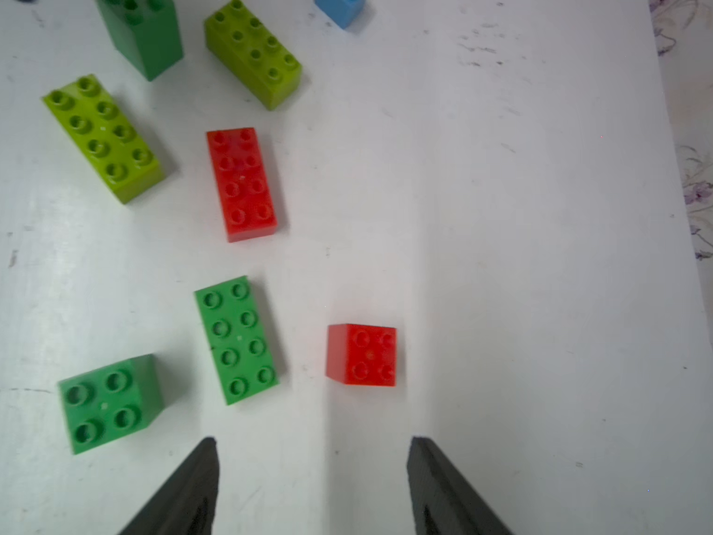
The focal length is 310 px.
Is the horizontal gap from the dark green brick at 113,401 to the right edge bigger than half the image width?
yes
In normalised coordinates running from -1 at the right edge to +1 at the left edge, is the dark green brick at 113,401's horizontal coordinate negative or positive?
positive
